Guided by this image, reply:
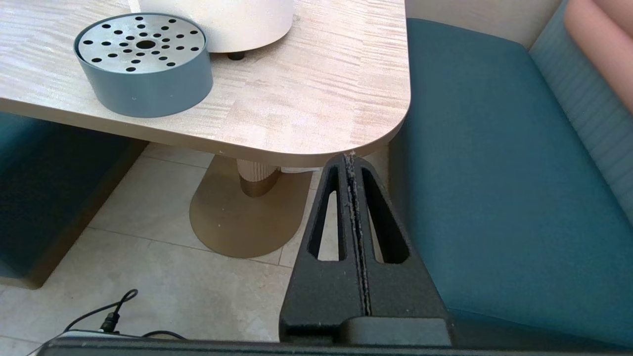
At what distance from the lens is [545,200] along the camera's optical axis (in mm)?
741

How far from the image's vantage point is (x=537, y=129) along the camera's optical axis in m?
0.914

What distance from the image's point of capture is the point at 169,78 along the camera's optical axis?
301mm

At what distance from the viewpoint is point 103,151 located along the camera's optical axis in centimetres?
98.8

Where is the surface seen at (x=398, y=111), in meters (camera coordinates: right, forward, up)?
(0.097, 0.376, 0.081)

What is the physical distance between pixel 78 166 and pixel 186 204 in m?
0.339

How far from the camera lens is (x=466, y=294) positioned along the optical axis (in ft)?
1.902

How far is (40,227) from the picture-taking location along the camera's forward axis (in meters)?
0.818

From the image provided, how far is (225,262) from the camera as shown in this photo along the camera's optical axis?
3.337ft

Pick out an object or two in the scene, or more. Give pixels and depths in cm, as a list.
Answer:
- drip tray (143, 64): 29.7 cm

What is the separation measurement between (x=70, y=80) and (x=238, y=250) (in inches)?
30.82

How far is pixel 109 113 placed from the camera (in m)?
0.314

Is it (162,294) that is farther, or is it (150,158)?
(150,158)

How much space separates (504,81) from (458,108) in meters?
0.276

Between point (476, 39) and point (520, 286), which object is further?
point (476, 39)

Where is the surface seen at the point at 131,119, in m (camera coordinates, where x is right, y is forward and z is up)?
(-0.183, 0.315, 0.060)

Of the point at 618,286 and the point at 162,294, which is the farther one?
the point at 162,294

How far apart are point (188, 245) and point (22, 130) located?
0.518 metres
